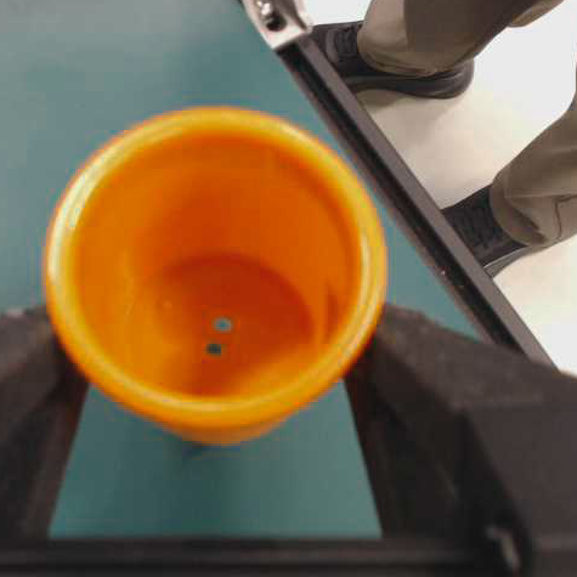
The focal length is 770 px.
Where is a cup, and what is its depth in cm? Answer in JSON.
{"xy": [214, 266], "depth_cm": 16.7}
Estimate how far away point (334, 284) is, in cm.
14.1
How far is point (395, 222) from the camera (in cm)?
24.0
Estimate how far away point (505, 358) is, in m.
0.10
